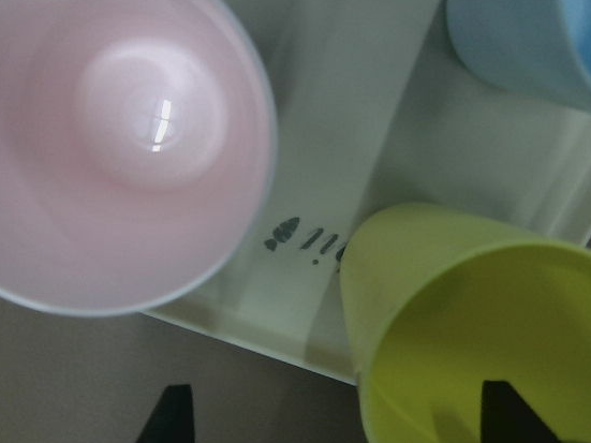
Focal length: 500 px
[INFO] the IKEA cup @ column 460, row 300 left-right relation to gripper: right
[INFO] the tray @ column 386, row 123 from gripper fingertips (centimetres): 10
[INFO] forward gap from the jaw tips along the gripper's pointing direction to the IKEA cup @ column 460, row 300 (centimetres): 4
[INFO] Wrist-cam up/down from the gripper axis toward the IKEA cup @ column 460, row 300: up
